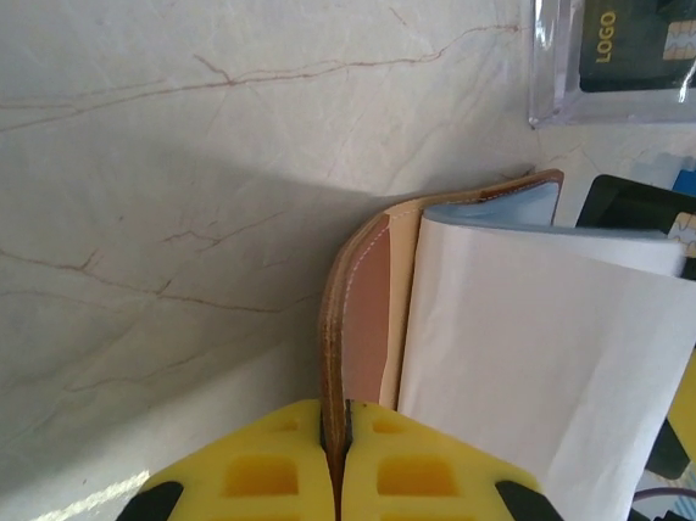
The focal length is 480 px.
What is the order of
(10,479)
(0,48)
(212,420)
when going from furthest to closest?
(212,420)
(10,479)
(0,48)

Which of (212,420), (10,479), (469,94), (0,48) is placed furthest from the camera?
(469,94)

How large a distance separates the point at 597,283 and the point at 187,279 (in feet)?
0.30

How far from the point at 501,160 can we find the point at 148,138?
119 mm

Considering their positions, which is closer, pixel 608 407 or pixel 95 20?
pixel 95 20

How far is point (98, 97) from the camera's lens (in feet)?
0.22

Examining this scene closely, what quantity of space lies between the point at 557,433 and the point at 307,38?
11.1 centimetres

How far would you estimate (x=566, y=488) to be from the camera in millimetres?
128

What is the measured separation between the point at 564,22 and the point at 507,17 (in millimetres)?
30

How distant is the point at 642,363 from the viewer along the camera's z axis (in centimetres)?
11.4

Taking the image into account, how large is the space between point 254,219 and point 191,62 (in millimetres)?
32

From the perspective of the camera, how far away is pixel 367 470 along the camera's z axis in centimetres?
6.6

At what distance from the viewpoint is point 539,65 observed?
15.4cm

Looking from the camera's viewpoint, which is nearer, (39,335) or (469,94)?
(39,335)

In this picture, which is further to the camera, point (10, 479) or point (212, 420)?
point (212, 420)

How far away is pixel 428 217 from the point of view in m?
0.13

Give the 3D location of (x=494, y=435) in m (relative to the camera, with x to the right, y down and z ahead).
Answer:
(0.040, 0.047, 0.131)

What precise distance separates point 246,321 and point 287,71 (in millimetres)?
52

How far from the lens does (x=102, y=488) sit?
0.301ft

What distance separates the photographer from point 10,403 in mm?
74

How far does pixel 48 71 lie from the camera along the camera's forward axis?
62 mm

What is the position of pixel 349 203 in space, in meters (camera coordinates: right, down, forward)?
(0.000, -0.013, 0.114)

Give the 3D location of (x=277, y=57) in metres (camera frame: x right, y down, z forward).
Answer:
(-0.013, -0.037, 0.087)
